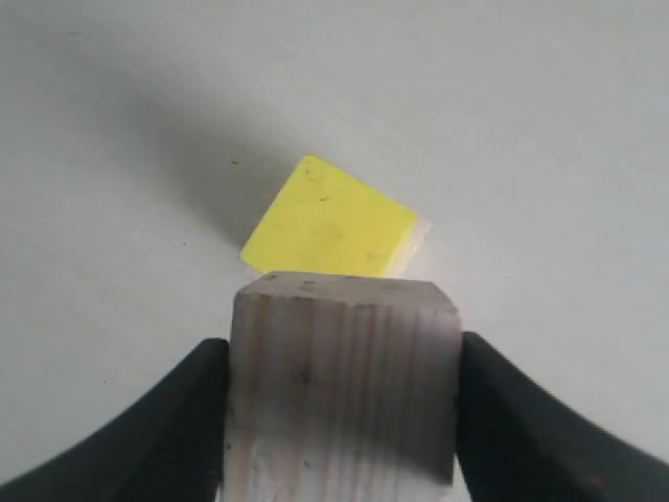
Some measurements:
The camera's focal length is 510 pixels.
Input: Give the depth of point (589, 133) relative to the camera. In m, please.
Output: 0.368 meters
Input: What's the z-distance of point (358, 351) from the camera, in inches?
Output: 4.0 inches
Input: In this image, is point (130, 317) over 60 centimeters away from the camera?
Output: nope
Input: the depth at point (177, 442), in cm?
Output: 8.3 centimeters
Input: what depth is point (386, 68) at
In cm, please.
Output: 39.3 centimeters
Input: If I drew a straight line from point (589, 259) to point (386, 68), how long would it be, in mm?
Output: 200 millimeters
